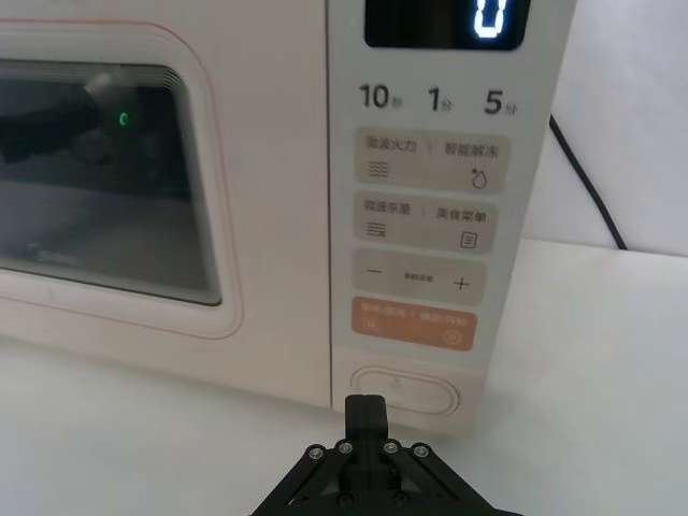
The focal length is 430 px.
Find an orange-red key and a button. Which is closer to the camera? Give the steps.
Orange-red key: pixel (415, 320), depth ≈ 20.5 cm
Button: pixel (405, 390), depth ≈ 23.1 cm
Compare the depths: 20.5 < 23.1
Closer to the camera: orange-red key
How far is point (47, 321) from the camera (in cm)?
29.2
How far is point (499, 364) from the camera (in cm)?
31.0
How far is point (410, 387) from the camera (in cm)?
22.9
